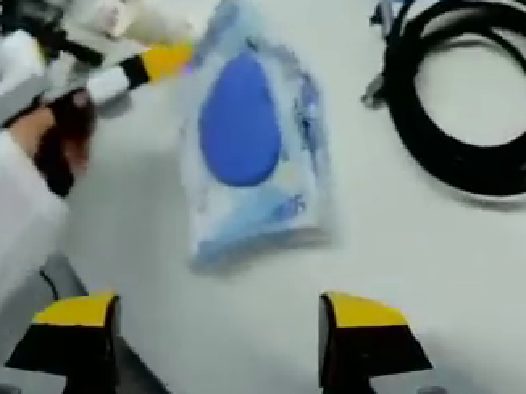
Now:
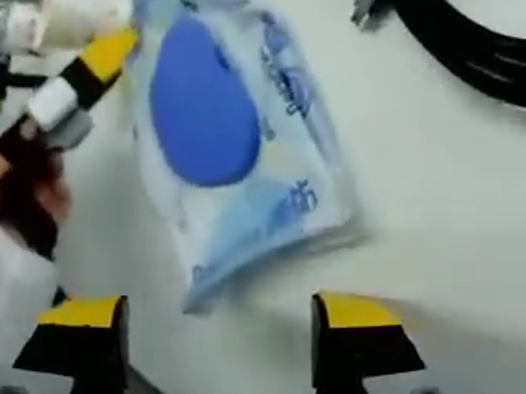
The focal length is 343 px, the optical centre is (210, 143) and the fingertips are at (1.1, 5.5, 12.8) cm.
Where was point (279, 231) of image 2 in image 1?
[273, 224]
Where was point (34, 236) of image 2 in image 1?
[56, 183]
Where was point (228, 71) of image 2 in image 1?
[268, 106]
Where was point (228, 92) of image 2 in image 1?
[263, 121]
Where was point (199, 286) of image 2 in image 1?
[202, 253]
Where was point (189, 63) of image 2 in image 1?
[241, 91]
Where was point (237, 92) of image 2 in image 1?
[271, 123]
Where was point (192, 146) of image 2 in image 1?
[226, 153]
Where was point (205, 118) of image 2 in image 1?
[242, 135]
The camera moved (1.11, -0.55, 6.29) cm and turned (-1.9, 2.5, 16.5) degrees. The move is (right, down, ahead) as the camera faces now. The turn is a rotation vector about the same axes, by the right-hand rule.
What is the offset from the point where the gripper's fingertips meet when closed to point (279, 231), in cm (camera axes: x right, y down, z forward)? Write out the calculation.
Same point in image 1: (273, 224)
Lens distortion: small
With the camera's turn undone = (273, 224) rotated by (1.9, -2.5, -16.5) degrees = (276, 193)
Parallax in y = 193 - 231 = -38 px
Pixels from centre = 193 - 143 = 50 px
Depth = (focal length * move down - pixels from centre * move ahead) / parallax = (343 * (-0.55) - 50 * 6.29) / (-38) = (-188.65 - 314.5) / (-38) = -503.15 / (-38) = 13.2 cm
Right of the camera = (x - centre x) * depth / focal length = (279 - 210) * 13.2 / 343 = 2.7 cm
Down from the camera = (y - centre y) * depth / focal length = (231 - 143) * 13.2 / 343 = 3.4 cm
From the fingertips = (right, down, depth) - fingertips = (2.7, 3.4, 13.2) - (1.1, 5.5, 12.8) = (1.6, -2.1, 0.4) cm
If I closed now, would that point be between the fingertips? no
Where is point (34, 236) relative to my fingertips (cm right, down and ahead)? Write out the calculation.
Same point in image 1: (56, 183)
Lens distortion: too large to triangulate
Depth ~ 21.5 cm
Right of the camera ~ -12.6 cm
Down from the camera ~ 6.7 cm
From the fingertips = (right, down, depth) - fingertips = (-12.6, 6.7, 21.5) - (1.1, 5.5, 12.8) = (-13.7, 1.2, 8.7) cm
If I closed now, would that point be between the fingertips? no
